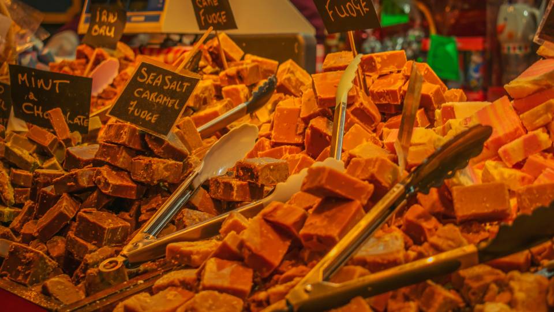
Question: What's your best estimate of how long the fudge block at (336,185) is?
Answer: 5 cm

Question: Would a 15 cm slot accommodate the small black chalkboard sign at (154,97) widthwise? Reply YES or NO.
Answer: YES

Question: How far into the scene is the fudge block at (336,185), counting from the camera?
Answer: 56 cm

